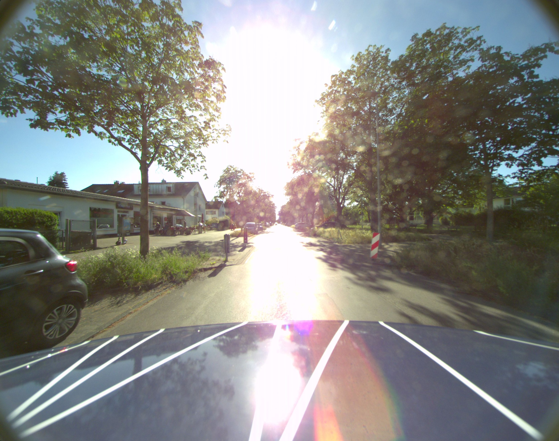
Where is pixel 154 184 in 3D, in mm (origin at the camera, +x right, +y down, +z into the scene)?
(-23308, -7101, 36410)

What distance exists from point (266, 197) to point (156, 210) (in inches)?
1050

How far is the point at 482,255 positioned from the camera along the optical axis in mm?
5701

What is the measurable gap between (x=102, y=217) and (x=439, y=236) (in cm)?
2957

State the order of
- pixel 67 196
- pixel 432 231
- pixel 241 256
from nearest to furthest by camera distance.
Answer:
1. pixel 241 256
2. pixel 67 196
3. pixel 432 231

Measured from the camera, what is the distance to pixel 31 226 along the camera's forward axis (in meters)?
7.86

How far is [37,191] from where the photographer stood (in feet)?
38.2

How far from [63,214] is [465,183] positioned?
3463 cm

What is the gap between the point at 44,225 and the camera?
27.1ft

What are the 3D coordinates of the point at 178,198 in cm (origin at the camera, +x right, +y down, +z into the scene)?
(-1886, -446, 3625)

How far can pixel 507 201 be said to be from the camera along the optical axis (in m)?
54.1

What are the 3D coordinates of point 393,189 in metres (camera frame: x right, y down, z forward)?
(11.87, -3.49, 20.65)

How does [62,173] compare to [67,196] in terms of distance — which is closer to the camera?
[67,196]

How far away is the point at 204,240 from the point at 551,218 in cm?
2348

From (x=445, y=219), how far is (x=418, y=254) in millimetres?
49125

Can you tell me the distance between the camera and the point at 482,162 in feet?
23.9

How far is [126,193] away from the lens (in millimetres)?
36993

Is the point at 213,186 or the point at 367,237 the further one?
the point at 213,186

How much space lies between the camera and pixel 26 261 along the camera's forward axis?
2368 mm

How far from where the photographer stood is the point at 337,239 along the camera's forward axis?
15.5m

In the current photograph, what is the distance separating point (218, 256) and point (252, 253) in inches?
80.4

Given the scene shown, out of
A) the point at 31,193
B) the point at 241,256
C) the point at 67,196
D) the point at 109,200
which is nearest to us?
the point at 241,256

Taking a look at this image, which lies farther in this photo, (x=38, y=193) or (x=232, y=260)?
(x=38, y=193)
